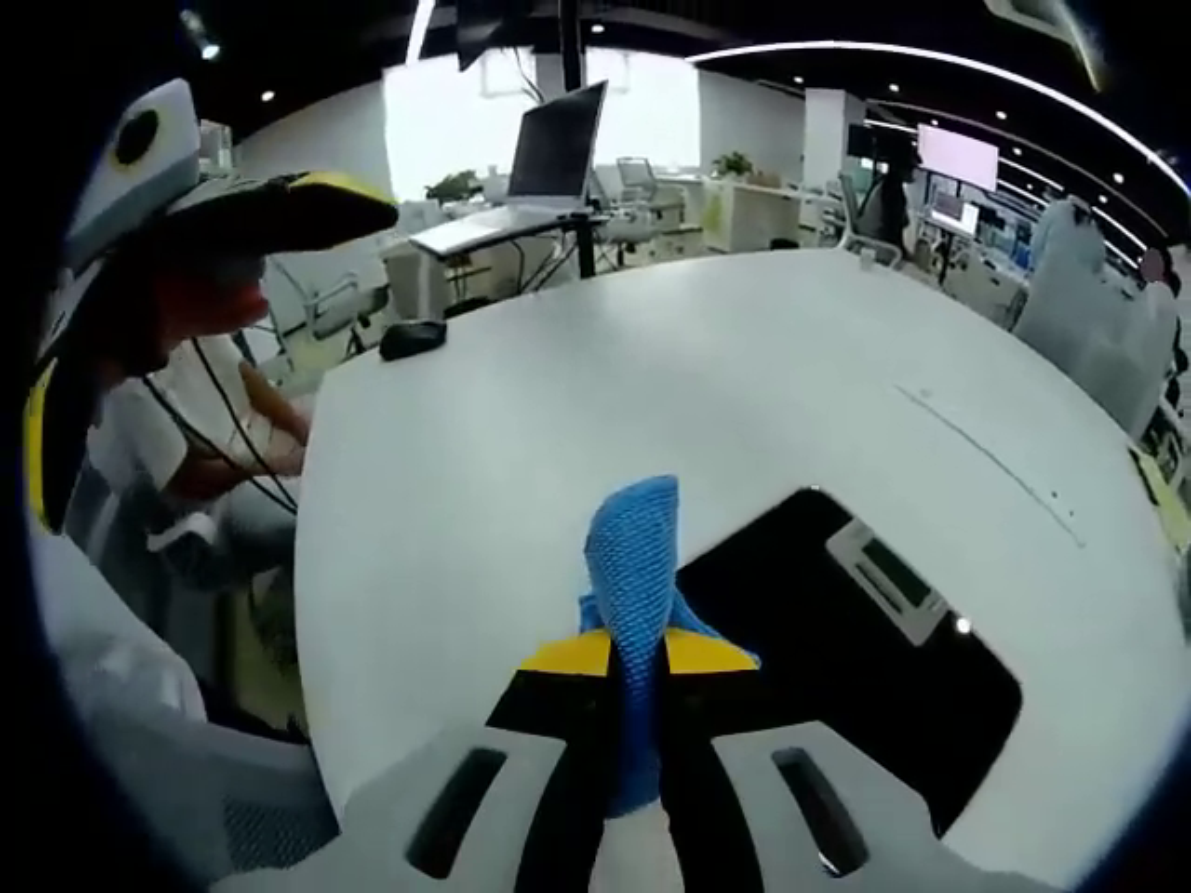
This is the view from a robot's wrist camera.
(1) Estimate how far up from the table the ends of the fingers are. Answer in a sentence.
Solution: The fingertips are 2.7 inches off the table.
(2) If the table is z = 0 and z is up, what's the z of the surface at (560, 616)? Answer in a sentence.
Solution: Measured up from the table, the surface at (560, 616) is at 0.0 inches.
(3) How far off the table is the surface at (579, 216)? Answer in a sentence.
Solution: The surface at (579, 216) is 4.2 inches above the table.
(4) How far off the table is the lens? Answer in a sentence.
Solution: The camera is 7.7 inches above the table.
